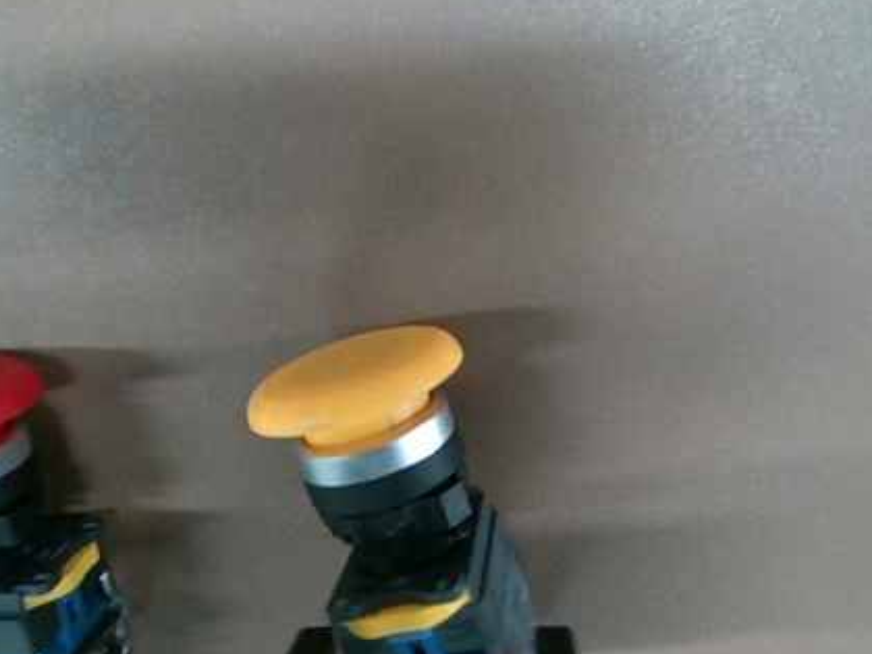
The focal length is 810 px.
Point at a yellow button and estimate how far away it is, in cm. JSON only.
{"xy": [360, 385], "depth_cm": 13.9}
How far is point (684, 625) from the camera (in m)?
0.183
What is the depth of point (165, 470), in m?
0.176
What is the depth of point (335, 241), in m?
0.158
